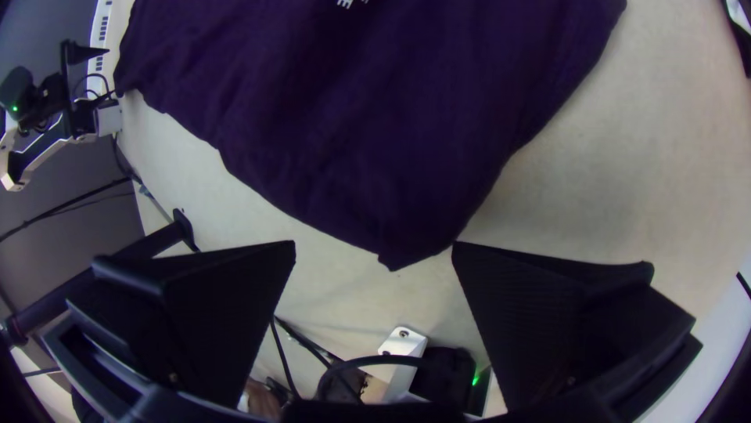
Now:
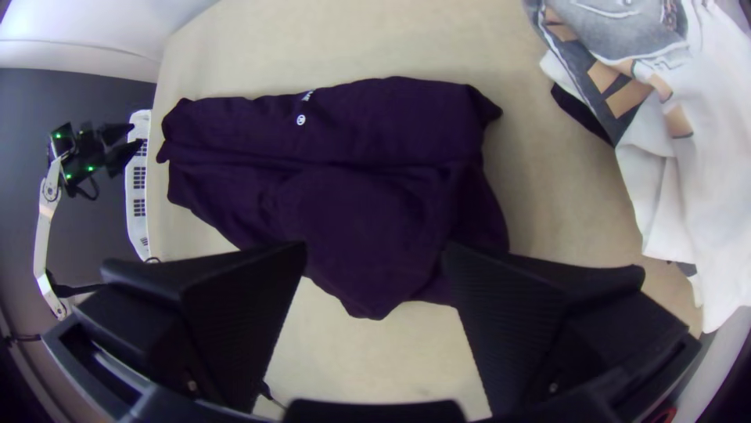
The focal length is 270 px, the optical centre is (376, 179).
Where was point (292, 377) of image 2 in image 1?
[216, 198]
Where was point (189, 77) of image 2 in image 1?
out of view
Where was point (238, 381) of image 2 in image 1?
on the gripper
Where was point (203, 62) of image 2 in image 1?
out of view
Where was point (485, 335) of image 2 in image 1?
on the gripper
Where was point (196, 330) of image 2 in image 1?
on the gripper
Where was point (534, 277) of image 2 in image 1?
on the gripper
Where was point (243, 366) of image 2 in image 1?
on the gripper
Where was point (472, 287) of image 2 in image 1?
on the gripper
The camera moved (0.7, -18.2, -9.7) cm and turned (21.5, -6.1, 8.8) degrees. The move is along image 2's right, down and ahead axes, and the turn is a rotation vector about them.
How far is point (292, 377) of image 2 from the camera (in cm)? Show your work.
Same point in image 1: (216, 198)
Lens distortion: too large to triangulate
Depth: about 32.2 cm
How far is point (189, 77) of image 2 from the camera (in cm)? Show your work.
Same point in image 1: out of view, so can't triangulate
Depth: about 44.6 cm
